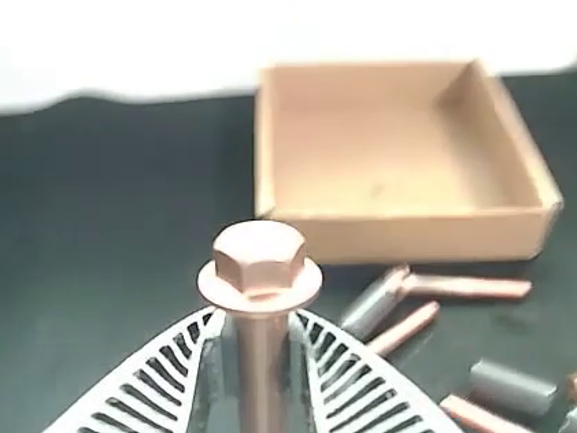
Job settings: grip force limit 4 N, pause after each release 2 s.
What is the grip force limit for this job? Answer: 4 N
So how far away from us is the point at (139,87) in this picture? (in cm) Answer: 45.5 centimetres
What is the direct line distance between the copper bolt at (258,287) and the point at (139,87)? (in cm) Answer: 37.5 centimetres
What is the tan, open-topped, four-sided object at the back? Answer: an empty cardboard box
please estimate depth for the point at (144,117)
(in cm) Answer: 45.1 centimetres
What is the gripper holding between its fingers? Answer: a copper-coloured hex-head bolt
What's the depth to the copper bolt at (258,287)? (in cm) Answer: 11.1 centimetres
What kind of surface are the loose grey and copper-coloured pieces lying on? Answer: a dark surface
